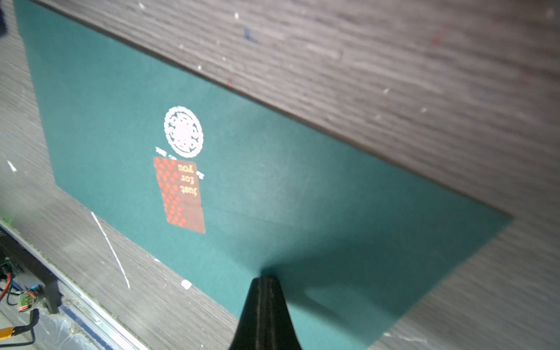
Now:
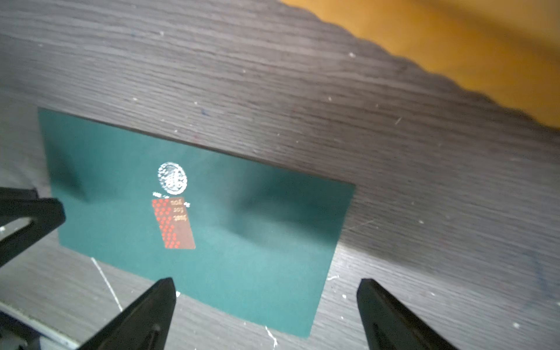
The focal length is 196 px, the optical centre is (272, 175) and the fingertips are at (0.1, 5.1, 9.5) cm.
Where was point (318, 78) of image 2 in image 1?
out of view
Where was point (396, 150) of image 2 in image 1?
out of view
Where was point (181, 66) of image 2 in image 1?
out of view
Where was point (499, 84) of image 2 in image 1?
out of view
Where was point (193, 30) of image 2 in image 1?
out of view
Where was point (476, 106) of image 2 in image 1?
out of view
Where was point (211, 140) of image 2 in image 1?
[254, 89]
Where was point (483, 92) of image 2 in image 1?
out of view
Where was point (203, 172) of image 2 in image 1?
[229, 132]
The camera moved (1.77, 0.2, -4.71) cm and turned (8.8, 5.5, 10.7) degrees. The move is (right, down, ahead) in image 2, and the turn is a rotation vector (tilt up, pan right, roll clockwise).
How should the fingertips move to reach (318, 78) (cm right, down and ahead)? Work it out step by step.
Same point in image 1: out of view, so can't triangulate
Depth ≈ 9.6 cm
Right of the camera ≈ 2.3 cm
Down from the camera ≈ -4.5 cm
Offset = (right, down, depth) - fingertips = (2.3, -4.5, 9.6) - (0.1, 5.1, 9.5) = (2.2, -9.6, 0.1) cm
Between the fingers? no
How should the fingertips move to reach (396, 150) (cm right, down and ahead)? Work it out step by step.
Same point in image 1: out of view, so can't triangulate
Depth ≈ 9.6 cm
Right of the camera = (x - centre x) * depth / focal length = (396 - 272) * 9.6 / 196 = 6.1 cm
Down from the camera = (y - centre y) * depth / focal length = (150 - 175) * 9.6 / 196 = -1.2 cm
Offset = (right, down, depth) - fingertips = (6.1, -1.2, 9.6) - (0.1, 5.1, 9.5) = (6.0, -6.3, 0.1) cm
Between the fingers? no
